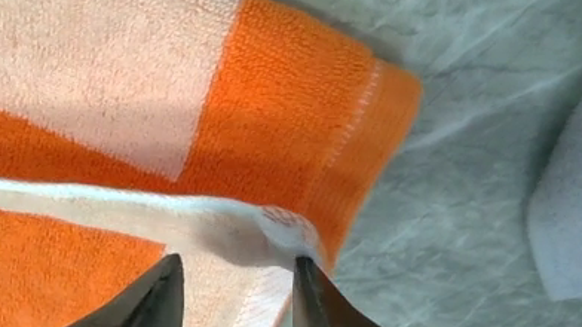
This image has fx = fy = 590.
Input: So if I just push forward from here, do I pass within 3.2 cm of the towel at (25, 104)?
Output: No
Input: Moving forward 9 cm along where it's aimed, does the hand stay short of the towel at (25, 104)?
Output: No
